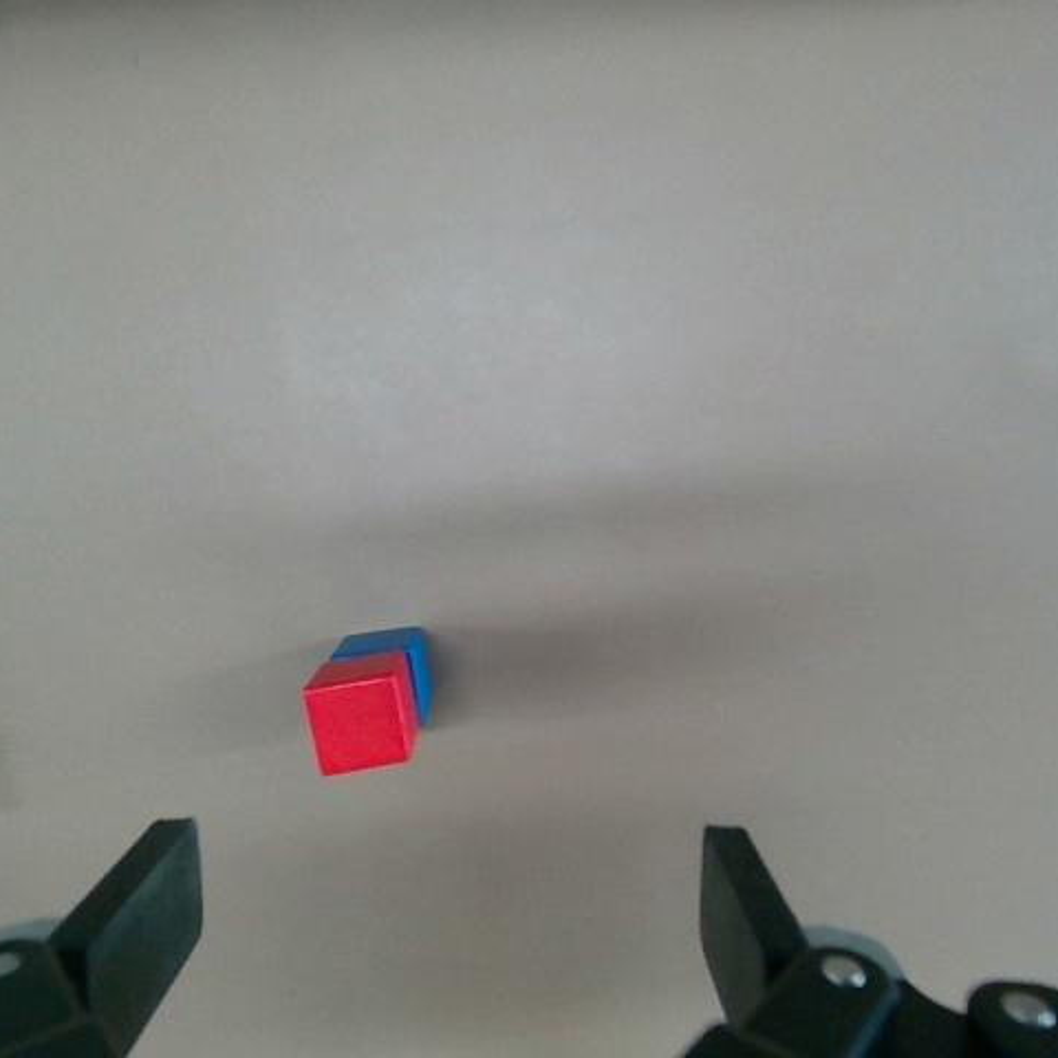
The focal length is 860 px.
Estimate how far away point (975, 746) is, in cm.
54.7
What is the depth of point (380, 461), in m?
0.519
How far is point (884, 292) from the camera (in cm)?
50.7
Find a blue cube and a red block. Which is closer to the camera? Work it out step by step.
Blue cube: at (389, 640), depth: about 50.8 cm
Red block: at (360, 699), depth: about 43.7 cm
Depths: 43.7 < 50.8
Closer to the camera: red block
